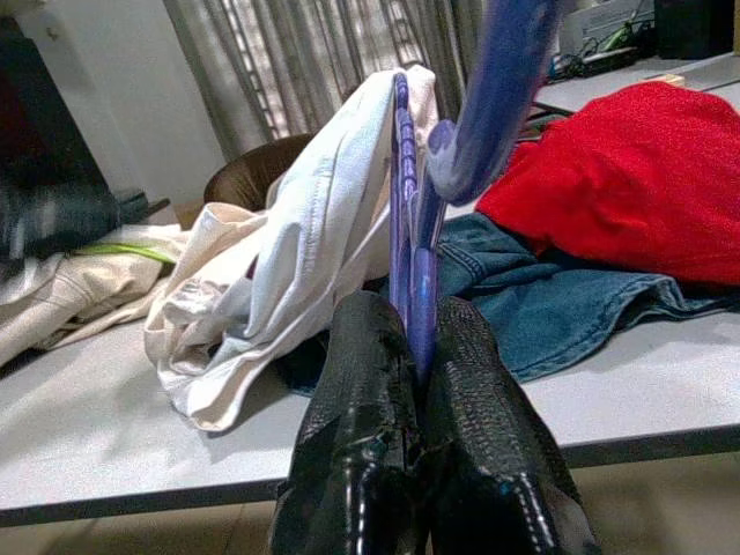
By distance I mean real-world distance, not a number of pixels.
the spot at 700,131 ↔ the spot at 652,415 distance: 205 mm
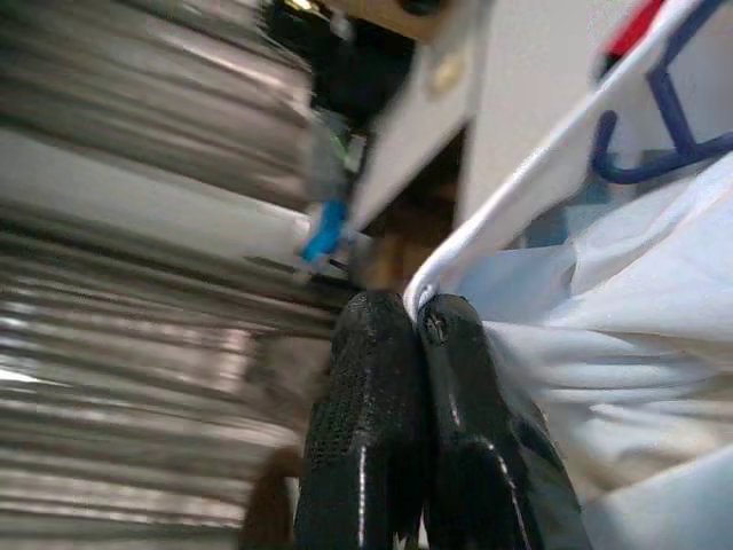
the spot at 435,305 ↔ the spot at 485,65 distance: 864 mm
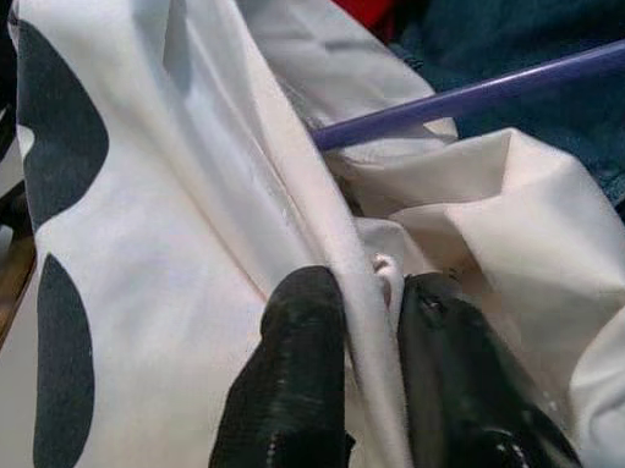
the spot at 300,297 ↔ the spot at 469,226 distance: 47 mm
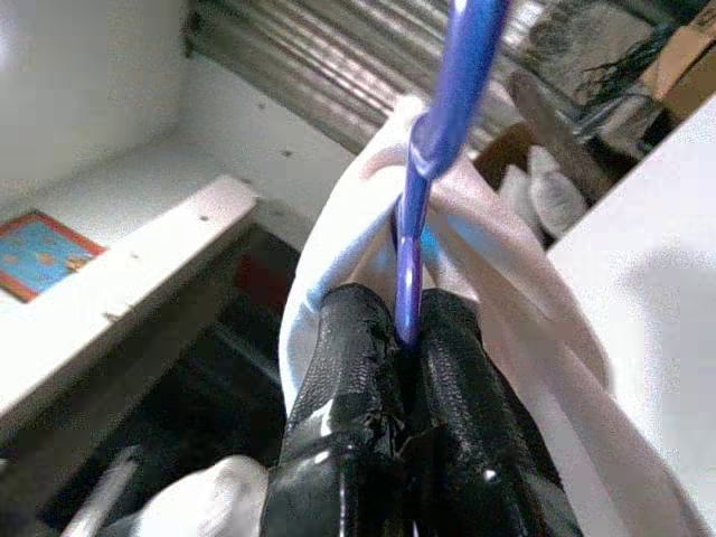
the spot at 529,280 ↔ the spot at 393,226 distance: 42 mm
